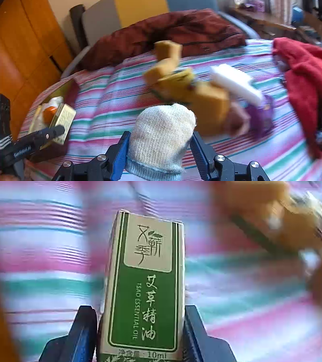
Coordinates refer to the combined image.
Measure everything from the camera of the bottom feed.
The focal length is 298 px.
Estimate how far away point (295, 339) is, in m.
0.237
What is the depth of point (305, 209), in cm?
28.4
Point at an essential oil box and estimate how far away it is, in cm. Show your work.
Pixel: (142, 299)
Edge pixels: (105, 294), (185, 301)
Span in the image = sqrt((185 - 105)^2 + (301 - 294)^2) = 80 px
Real span: about 3.0 cm
Distance = focal length * real span / span in the image = 298 * 3.0 / 80 = 11.2 cm
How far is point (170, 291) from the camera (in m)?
0.111
